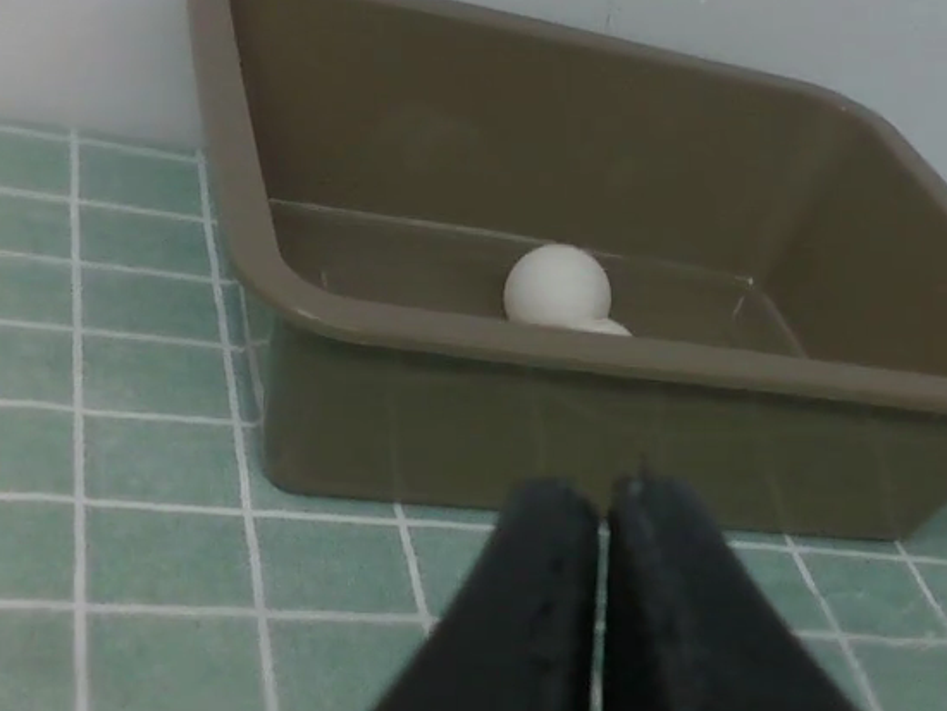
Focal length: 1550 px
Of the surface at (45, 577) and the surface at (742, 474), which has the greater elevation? It's the surface at (742, 474).
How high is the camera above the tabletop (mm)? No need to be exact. The camera is at 314 millimeters.
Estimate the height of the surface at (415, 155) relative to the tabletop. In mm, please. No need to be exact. It's 35 millimeters up.
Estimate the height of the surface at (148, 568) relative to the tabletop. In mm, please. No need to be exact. It's 0 millimeters up.
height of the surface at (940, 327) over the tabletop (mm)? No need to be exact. Its height is 64 millimeters.
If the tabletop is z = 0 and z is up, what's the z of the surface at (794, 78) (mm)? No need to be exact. Its height is 91 millimeters.
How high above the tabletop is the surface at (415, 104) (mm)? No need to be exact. It's 57 millimeters up.
